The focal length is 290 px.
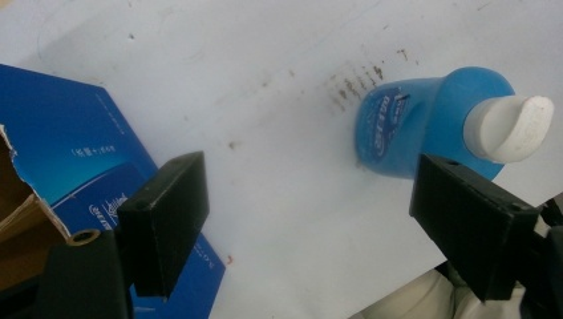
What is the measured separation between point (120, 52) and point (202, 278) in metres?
0.25

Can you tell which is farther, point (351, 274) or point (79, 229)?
point (351, 274)

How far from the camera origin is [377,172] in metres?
0.28

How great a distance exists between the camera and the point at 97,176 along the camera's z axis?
219 millimetres

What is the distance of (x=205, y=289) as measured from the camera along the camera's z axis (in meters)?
0.27

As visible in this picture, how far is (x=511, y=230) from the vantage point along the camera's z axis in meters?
0.07

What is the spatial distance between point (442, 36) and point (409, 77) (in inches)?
2.19

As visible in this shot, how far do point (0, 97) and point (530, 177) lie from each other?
49.6 centimetres

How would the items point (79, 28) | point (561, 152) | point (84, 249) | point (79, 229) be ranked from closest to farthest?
1. point (84, 249)
2. point (79, 229)
3. point (79, 28)
4. point (561, 152)

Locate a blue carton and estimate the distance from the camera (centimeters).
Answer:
(73, 153), 20.8 centimeters

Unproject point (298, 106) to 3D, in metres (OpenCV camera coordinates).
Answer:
(0.018, -0.058, 0.318)

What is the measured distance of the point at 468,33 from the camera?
1.023 feet

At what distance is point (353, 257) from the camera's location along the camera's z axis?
346 mm

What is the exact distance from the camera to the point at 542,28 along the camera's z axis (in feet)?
1.03

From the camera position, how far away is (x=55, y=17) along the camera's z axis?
29.9cm

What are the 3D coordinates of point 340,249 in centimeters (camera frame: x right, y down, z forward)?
(7.0, 10.7, 34.4)

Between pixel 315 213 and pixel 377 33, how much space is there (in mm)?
210

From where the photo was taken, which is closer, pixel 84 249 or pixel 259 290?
pixel 84 249
